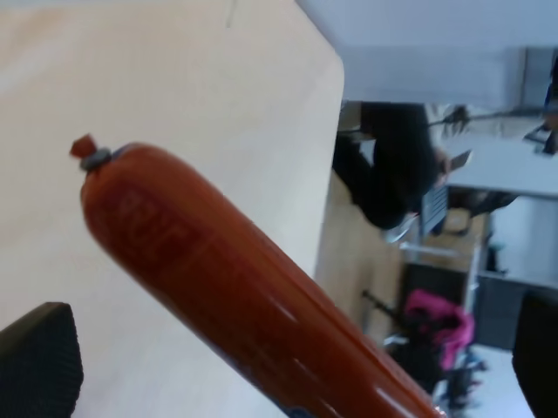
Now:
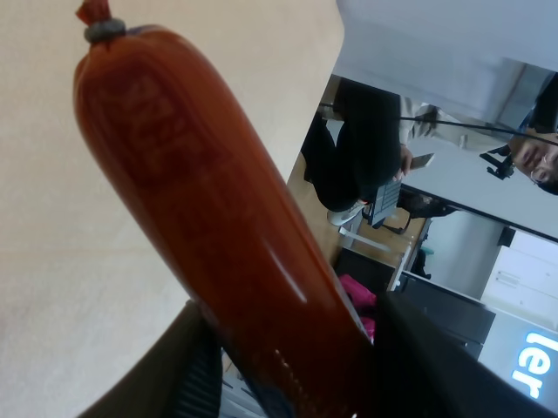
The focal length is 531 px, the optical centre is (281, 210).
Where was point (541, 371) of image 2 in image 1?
out of view
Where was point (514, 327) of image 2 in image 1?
out of view
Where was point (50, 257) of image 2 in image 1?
[114, 336]
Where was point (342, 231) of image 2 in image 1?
[403, 246]
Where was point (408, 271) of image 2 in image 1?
[482, 272]
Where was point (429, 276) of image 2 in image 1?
[505, 272]
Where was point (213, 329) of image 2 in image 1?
on the gripper
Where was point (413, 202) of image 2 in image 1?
[471, 200]
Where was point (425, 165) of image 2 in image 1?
[465, 163]
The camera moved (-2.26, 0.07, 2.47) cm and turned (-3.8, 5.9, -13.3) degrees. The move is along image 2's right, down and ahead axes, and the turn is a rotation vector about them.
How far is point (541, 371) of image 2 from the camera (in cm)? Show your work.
Same point in image 1: out of view, so can't triangulate
Depth by eye ≈ 426.1 cm
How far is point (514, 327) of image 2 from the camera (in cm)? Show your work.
Same point in image 1: out of view, so can't triangulate
Depth by eye ≈ 436.7 cm
